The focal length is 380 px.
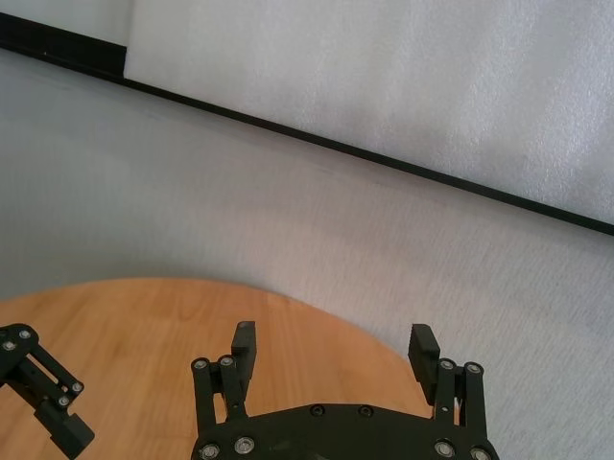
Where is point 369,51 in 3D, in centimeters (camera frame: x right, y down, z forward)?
(7.5, -21.5, 44.6)

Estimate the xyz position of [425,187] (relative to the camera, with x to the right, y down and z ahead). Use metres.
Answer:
(0.151, -0.057, 0.483)

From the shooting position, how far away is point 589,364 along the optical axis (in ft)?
1.528

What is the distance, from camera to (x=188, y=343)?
433 millimetres

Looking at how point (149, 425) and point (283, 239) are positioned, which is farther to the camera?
point (283, 239)

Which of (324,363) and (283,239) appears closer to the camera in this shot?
(324,363)

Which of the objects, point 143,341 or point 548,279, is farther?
point 548,279

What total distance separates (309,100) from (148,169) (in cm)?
31.0

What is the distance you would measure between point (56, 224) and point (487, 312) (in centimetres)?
77.6

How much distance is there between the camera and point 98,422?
31.5 cm

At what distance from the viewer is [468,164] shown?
0.438 meters

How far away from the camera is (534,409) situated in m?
0.502

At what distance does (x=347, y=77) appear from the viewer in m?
0.461

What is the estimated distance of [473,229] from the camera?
475 mm

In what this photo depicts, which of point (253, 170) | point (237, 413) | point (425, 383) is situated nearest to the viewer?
point (237, 413)

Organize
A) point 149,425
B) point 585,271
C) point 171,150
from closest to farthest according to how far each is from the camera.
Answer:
1. point 149,425
2. point 585,271
3. point 171,150

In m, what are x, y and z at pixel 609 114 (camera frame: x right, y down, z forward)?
(0.308, -0.120, 0.381)

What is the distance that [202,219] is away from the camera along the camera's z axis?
2.012 ft

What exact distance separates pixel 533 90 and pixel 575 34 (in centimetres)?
5.9

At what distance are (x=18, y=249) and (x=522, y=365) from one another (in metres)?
0.947

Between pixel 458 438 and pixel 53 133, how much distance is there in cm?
79.9

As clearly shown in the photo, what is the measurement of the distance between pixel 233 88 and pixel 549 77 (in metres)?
0.371

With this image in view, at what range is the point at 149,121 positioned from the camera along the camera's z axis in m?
0.602
